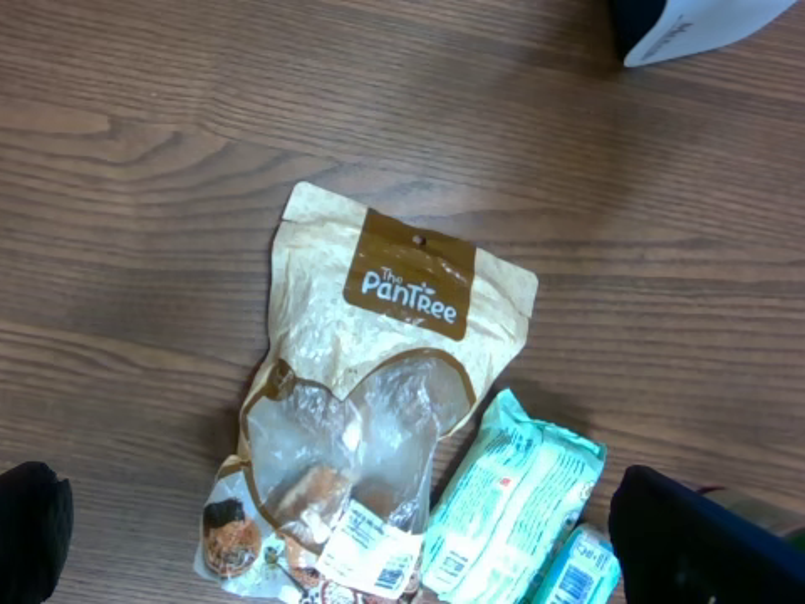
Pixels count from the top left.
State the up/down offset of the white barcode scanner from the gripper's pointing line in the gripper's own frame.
I'd say 3.0 inches up.
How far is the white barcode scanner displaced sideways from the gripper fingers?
Looks like 7.3 inches to the right.
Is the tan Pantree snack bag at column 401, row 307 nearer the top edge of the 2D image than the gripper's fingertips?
Yes.
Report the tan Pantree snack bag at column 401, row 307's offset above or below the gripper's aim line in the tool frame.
Move the gripper 2.2 inches down.
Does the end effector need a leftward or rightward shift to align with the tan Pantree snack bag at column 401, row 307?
The answer is right.
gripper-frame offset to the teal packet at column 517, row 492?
You'd move 4.2 inches to the right, 6.1 inches down and 6.1 inches forward.
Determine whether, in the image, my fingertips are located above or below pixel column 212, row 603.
The fingertips appear above pixel column 212, row 603 in the image.
